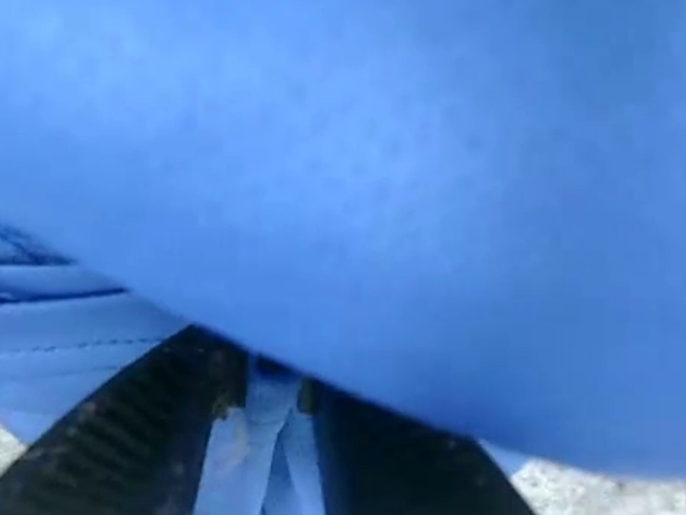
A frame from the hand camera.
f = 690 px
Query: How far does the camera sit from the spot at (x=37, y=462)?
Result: 8.8 cm.
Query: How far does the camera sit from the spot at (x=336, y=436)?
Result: 10.3 cm.
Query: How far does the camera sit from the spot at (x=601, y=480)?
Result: 15.1 cm.
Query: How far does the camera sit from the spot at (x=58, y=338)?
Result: 13.1 cm.
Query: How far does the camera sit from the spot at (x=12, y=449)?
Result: 14.3 cm.
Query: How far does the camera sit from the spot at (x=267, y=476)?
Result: 14.6 cm.
